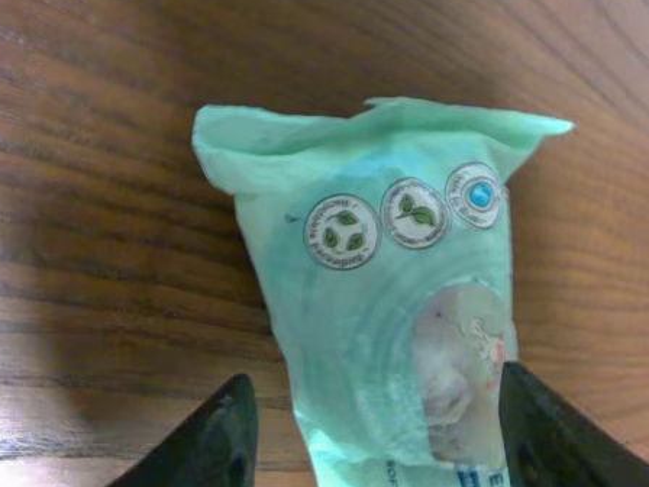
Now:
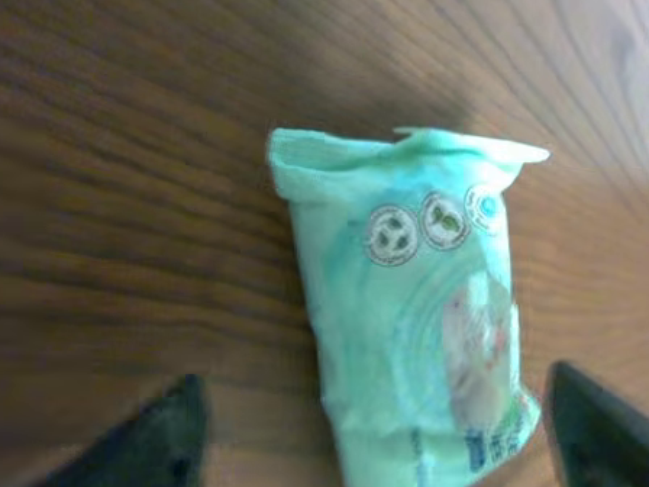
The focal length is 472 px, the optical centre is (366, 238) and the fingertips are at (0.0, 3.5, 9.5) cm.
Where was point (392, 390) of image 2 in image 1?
[357, 415]
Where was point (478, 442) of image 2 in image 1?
[474, 476]
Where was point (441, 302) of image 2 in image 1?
[411, 312]
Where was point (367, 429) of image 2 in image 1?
[336, 454]
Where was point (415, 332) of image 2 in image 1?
[379, 348]
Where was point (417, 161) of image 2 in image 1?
[384, 140]
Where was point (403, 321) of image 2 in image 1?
[363, 334]
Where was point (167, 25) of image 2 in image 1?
out of view
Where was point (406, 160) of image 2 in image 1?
[369, 138]
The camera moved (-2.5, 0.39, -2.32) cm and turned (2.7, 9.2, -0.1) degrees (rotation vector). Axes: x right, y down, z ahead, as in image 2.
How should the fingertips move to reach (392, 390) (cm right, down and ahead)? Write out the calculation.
Match in image 1: (357, 415)
Lens distortion: small
Corrected for the turn = (357, 415) rotated by (-2.7, -9.2, 0.1) degrees = (279, 444)
Disparity in x = 279 - 392 = -113 px
Pixels from centre = 279 - 366 = -87 px
Depth = (focal length * move right - pixels from centre * move ahead) / disparity = (472 * (-2.5) - (-87) * (-2.32)) / (-113) = (-1180 - 201.84) / (-113) = -1381.84 / (-113) = 12.2 cm
Right of the camera = (x - centre x) * depth / focal length = (392 - 366) * 12.2 / 472 = 0.7 cm
Down from the camera = (y - centre y) * depth / focal length = (390 - 238) * 12.2 / 472 = 3.9 cm
From the fingertips = (right, down, depth) - fingertips = (0.7, 3.9, 12.2) - (0.0, 3.5, 9.5) = (0.7, 0.4, 2.7) cm
Between the fingers? no
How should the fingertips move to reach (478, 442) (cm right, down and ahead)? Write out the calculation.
Match in image 1: (474, 476)
Lens distortion: small
Corrected for the turn = (474, 476) rotated by (-2.7, -9.2, 0.1) degrees = (398, 499)
Disparity in x = 398 - 478 = -80 px
Pixels from centre = 398 - 366 = 32 px
Depth = (focal length * move right - pixels from centre * move ahead) / disparity = (472 * (-2.5) - 32 * (-2.32)) / (-80) = (-1180 - (-74.24)) / (-80) = -1105.76 / (-80) = 13.8 cm
Right of the camera = (x - centre x) * depth / focal length = (478 - 366) * 13.8 / 472 = 3.3 cm
Down from the camera = (y - centre y) * depth / focal length = (442 - 238) * 13.8 / 472 = 6.0 cm
From the fingertips = (right, down, depth) - fingertips = (3.3, 6.0, 13.8) - (0.0, 3.5, 9.5) = (3.3, 2.5, 4.3) cm
Between the fingers? no
